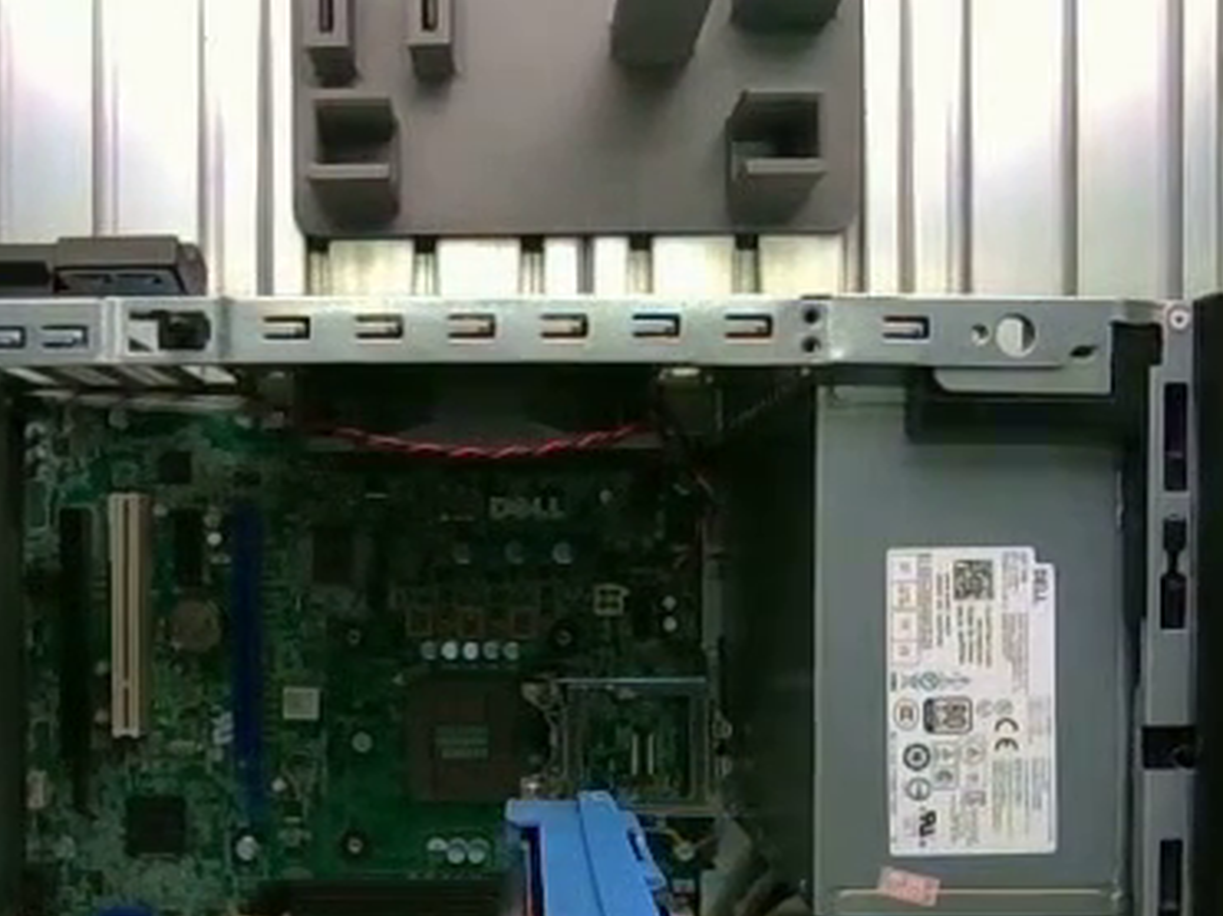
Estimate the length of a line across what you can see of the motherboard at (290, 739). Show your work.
Actual size ≈ 24.5 cm
Endpoints: (28, 739), (713, 739)
Apparent size = 713 − 28 = 685 px
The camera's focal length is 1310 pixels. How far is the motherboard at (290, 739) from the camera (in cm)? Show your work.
Depth = focal length × actual size / apparent size = 1310 × 24.5 / 685 = 46.9 cm
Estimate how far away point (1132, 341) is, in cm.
31.5
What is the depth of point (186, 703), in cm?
46.6
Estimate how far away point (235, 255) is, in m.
0.480
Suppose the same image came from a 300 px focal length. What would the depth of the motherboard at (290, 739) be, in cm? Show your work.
Depth = focal length × actual size / apparent size = 300 × 24.5 / 685 = 10.7 cm
